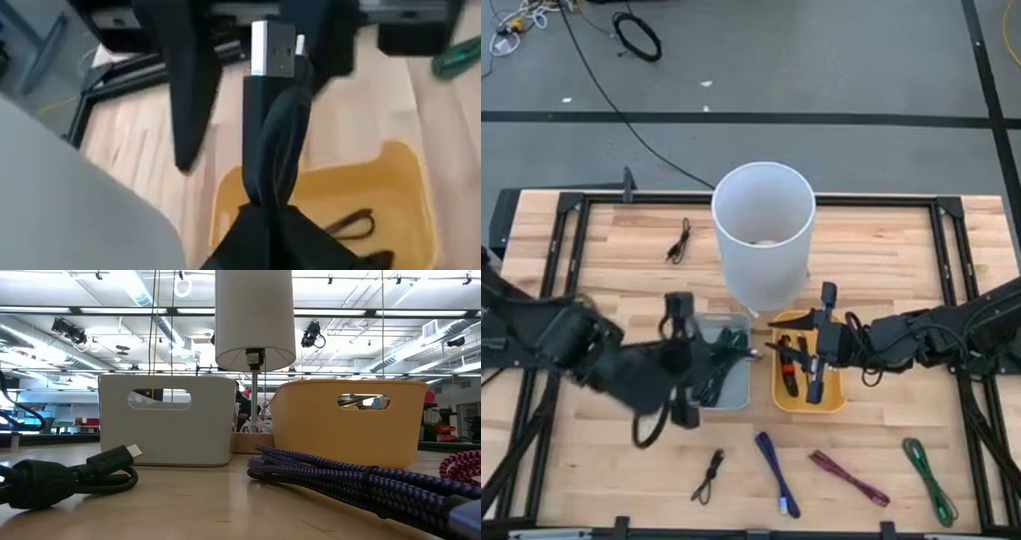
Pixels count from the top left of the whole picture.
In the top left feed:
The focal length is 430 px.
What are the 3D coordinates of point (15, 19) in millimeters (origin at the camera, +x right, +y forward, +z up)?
(-1414, 2704, 724)

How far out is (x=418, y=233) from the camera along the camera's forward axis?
0.420 meters

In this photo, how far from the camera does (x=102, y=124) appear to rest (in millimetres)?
745

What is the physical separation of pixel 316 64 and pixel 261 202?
11.3 centimetres

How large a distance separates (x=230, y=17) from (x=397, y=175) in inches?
11.69

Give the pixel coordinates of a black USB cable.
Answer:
(269, 150)

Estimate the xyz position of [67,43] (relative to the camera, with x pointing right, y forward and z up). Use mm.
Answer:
(-1149, 2866, 605)

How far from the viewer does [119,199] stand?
269 mm

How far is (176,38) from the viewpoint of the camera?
19.7 cm

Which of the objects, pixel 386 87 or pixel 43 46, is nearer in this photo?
pixel 386 87

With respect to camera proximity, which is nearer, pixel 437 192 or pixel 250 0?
pixel 250 0

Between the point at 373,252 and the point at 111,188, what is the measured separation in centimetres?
28.0

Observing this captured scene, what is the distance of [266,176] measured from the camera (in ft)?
0.344

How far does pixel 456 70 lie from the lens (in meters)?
0.525

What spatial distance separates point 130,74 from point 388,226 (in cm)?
53.2

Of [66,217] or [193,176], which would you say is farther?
[193,176]

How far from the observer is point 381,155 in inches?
16.98

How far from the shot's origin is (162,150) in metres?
0.649
